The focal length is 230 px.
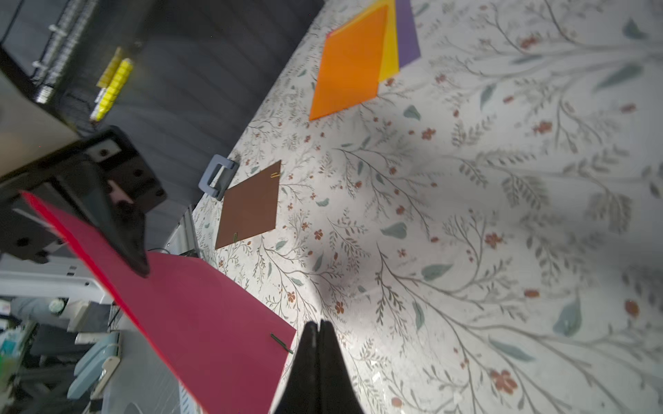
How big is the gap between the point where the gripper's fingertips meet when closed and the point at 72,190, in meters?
0.18

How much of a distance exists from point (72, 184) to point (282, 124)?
0.43 m

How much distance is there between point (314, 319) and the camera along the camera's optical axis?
311mm

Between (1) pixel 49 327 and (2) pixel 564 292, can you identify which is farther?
(1) pixel 49 327

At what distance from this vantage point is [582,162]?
196 mm

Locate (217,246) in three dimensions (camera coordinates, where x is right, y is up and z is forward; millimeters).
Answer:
(-244, -94, 545)

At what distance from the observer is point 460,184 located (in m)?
0.25

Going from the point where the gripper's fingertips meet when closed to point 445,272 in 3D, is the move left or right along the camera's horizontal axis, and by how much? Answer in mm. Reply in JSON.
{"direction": "right", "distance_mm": 124}

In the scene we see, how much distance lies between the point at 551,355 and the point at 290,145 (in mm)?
455

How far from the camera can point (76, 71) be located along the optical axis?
0.48 metres

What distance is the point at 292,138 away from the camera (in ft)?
1.64

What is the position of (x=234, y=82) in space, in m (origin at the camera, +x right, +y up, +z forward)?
(-0.242, 0.316, 0.654)

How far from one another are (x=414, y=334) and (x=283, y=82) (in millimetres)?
609

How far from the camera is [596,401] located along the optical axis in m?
0.15

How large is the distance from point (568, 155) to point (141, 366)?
33.96 inches

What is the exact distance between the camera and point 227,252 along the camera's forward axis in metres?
0.51

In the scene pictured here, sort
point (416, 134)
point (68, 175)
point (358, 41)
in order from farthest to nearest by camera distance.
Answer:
1. point (358, 41)
2. point (416, 134)
3. point (68, 175)

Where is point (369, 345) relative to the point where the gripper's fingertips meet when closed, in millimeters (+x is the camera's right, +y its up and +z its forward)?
(52, -95, 160)

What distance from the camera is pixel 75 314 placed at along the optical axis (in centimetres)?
106.1

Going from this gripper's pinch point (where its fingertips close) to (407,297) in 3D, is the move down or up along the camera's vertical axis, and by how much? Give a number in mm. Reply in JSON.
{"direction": "down", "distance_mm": 43}

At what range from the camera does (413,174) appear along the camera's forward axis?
0.956ft

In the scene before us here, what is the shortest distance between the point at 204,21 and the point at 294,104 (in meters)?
0.29

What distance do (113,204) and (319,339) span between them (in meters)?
0.17

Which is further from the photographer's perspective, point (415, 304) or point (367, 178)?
point (367, 178)

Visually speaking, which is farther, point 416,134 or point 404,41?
point 404,41

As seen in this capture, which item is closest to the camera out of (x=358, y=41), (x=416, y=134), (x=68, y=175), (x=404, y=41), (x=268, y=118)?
(x=68, y=175)

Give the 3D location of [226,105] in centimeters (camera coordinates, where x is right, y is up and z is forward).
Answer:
(-27.3, 26.3, 66.7)
